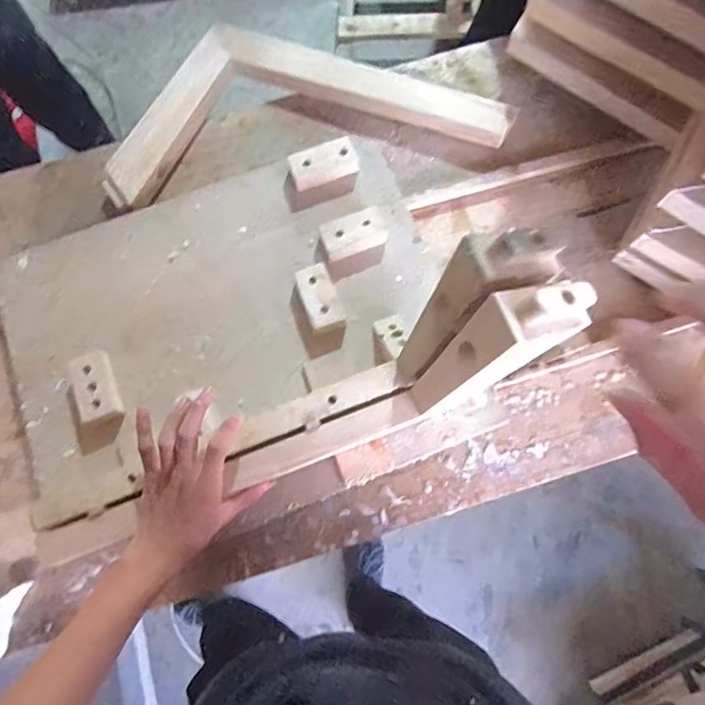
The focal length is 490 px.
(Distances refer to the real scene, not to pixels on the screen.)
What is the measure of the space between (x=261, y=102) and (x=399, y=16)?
1.274 metres

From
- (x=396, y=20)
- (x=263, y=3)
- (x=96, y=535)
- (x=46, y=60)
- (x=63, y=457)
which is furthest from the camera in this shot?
(x=263, y=3)

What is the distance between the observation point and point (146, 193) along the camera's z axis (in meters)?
0.665

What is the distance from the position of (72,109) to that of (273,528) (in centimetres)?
126.3

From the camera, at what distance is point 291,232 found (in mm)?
618

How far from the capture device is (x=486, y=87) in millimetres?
713

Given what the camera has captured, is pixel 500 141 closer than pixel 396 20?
Yes

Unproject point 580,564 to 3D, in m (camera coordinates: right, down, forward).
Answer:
(0.603, 0.561, 1.300)

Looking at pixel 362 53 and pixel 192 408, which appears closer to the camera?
pixel 192 408

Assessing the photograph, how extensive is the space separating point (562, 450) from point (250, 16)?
82.47 inches

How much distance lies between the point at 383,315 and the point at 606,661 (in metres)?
1.174

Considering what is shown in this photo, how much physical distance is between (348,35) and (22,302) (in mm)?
1520

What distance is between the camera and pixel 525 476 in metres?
0.568

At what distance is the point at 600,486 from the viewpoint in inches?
52.88

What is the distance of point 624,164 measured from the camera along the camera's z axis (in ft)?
2.185

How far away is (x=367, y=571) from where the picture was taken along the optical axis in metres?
1.234

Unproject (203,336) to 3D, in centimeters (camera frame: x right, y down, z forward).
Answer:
(-17.7, -1.9, 58.6)

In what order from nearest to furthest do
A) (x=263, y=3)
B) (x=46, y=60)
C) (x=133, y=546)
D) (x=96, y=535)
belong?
(x=133, y=546) → (x=96, y=535) → (x=46, y=60) → (x=263, y=3)

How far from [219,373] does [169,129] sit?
1.194 ft

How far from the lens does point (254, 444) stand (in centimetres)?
49.3

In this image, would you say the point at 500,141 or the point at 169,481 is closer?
the point at 169,481

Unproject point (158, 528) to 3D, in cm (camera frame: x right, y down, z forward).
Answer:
(-17.4, 15.8, 44.2)

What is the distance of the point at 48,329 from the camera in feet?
1.974
